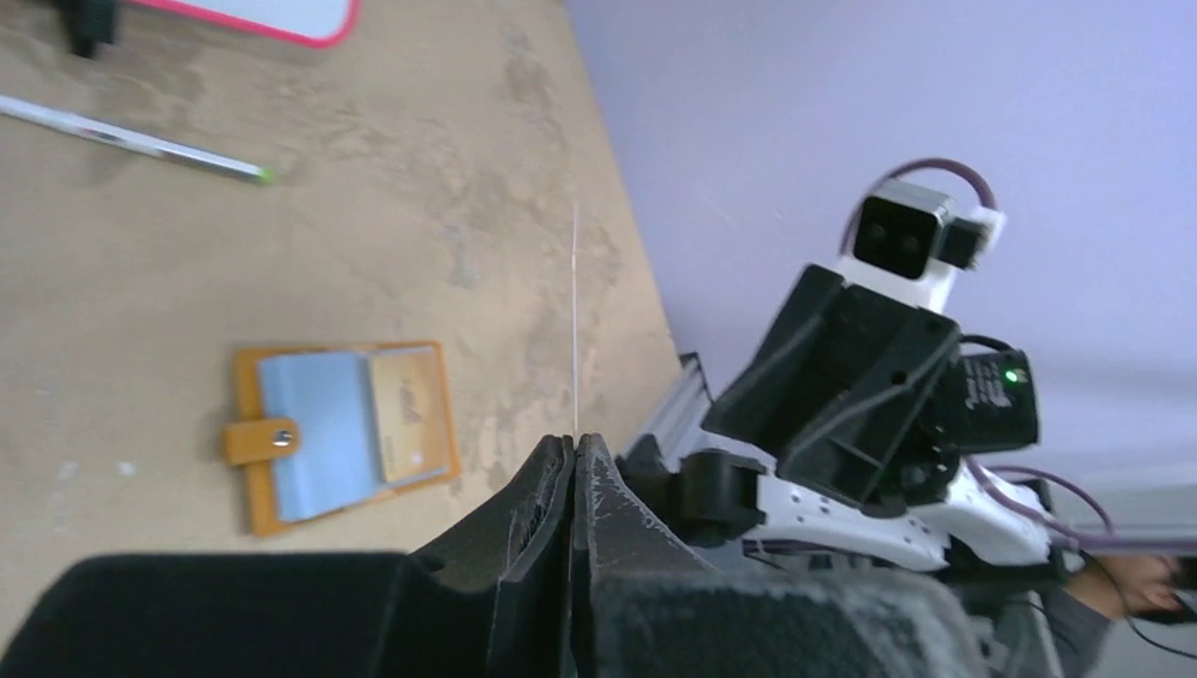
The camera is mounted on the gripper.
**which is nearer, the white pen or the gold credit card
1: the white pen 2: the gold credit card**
1: the white pen

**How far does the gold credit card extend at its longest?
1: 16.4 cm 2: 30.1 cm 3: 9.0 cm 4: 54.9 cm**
3: 9.0 cm

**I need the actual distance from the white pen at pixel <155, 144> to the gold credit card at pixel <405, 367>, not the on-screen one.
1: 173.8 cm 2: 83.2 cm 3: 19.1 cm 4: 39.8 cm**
3: 19.1 cm

